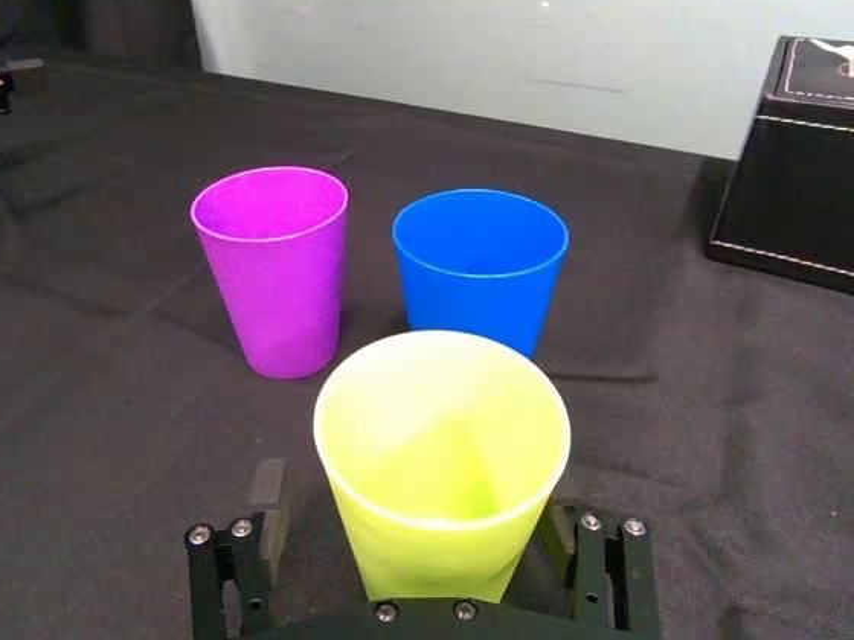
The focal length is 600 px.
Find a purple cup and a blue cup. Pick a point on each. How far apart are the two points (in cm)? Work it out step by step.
Purple cup: at (269, 224), depth: about 27.8 cm
Blue cup: at (479, 252), depth: about 25.8 cm
Offset in the image plane: about 9.5 cm
Depth offset = 27.8 - 25.8 = 2.0 cm
Straight-line distance = sqrt(offset in the image plane^2 + depth offset^2) = sqrt(9.5^2 + 2.0^2) = 9.7 cm
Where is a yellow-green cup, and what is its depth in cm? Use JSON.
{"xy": [443, 427], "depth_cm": 17.8}
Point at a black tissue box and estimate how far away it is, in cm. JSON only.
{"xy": [784, 221], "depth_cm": 31.2}
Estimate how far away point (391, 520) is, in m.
0.128
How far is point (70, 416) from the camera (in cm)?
26.3
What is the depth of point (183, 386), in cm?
27.6
